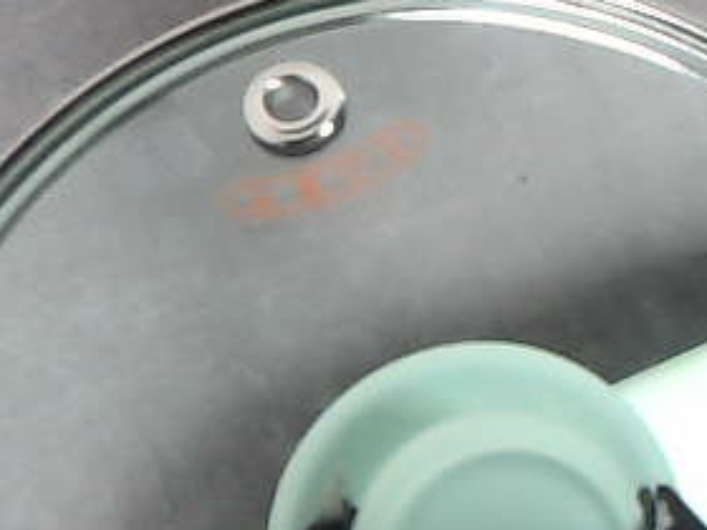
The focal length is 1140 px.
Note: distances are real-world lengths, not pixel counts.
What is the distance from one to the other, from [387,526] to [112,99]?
0.07 m

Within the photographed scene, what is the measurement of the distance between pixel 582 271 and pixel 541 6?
0.840 feet

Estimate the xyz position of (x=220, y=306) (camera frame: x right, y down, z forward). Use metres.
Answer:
(-0.046, 0.015, 0.411)

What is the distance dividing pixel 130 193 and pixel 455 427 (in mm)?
326

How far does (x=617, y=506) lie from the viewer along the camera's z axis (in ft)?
0.35

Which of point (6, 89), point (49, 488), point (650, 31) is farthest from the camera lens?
point (6, 89)

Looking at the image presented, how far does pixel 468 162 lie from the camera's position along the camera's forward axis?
412 mm

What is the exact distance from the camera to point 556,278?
40.5 cm

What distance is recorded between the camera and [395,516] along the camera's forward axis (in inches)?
4.23

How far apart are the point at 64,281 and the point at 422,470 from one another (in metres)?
0.33

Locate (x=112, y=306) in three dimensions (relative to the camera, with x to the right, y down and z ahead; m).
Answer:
(-0.083, 0.014, 0.413)

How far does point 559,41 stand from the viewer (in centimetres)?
16.1

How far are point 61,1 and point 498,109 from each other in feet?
0.54

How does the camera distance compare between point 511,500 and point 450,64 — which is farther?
point 450,64

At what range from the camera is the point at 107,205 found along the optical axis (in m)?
0.42

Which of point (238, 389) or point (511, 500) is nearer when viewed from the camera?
point (511, 500)

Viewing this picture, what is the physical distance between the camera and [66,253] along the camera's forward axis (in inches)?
16.48

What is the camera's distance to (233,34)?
0.15 metres

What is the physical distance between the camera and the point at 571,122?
0.41 m

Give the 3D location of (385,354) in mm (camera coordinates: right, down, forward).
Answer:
(11, 32, 404)

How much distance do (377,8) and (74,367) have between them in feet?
0.92

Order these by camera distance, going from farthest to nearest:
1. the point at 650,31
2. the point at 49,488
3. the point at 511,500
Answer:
the point at 49,488 > the point at 650,31 > the point at 511,500
